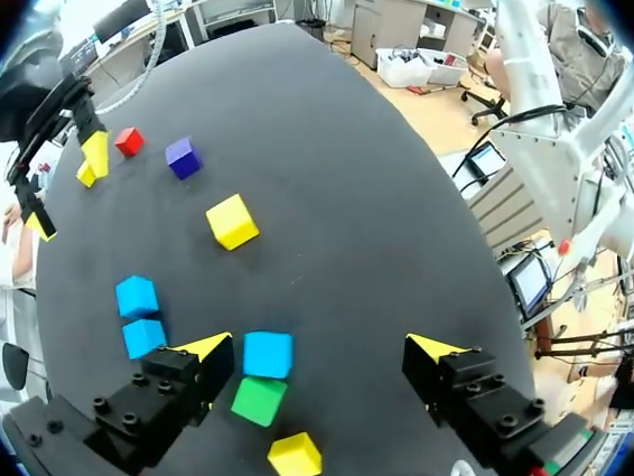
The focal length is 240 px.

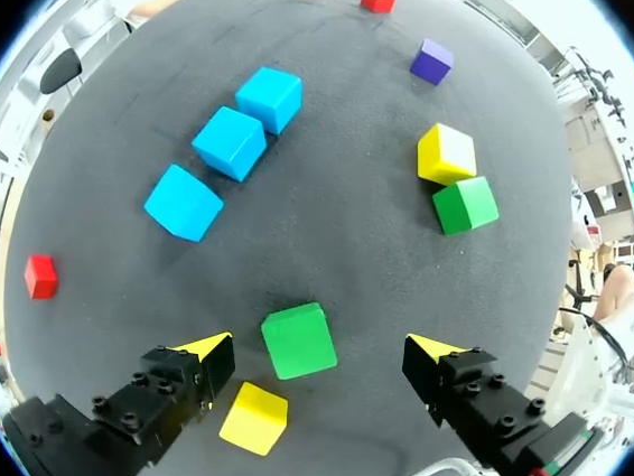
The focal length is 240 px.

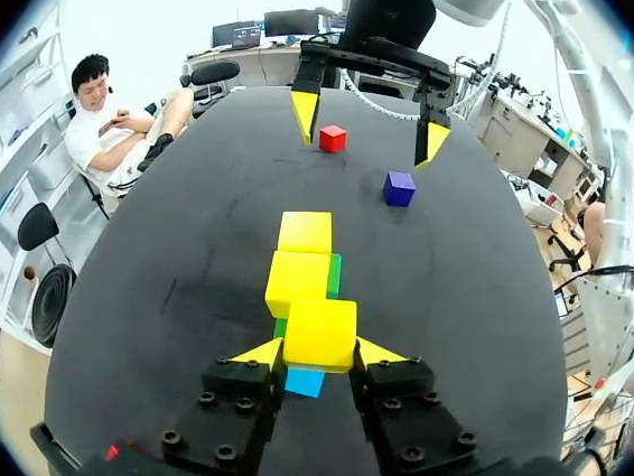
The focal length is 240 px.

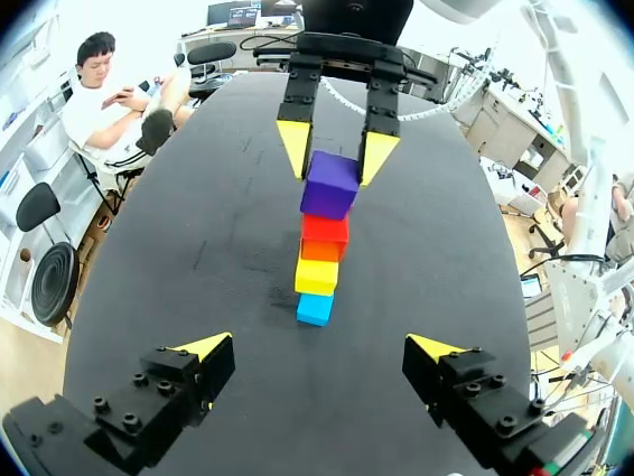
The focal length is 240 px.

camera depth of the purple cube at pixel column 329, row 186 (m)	0.139
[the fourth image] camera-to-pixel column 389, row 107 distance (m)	0.139
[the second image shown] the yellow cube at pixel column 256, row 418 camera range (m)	0.094
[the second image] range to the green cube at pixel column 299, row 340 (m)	0.102
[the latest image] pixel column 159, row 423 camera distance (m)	0.037
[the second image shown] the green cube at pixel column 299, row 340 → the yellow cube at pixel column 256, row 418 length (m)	0.053
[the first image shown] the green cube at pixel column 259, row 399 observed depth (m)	0.133
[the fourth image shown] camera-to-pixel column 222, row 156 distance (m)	0.360
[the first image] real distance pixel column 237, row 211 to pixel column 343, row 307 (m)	0.116
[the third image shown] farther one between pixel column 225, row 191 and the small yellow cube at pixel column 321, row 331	pixel column 225, row 191
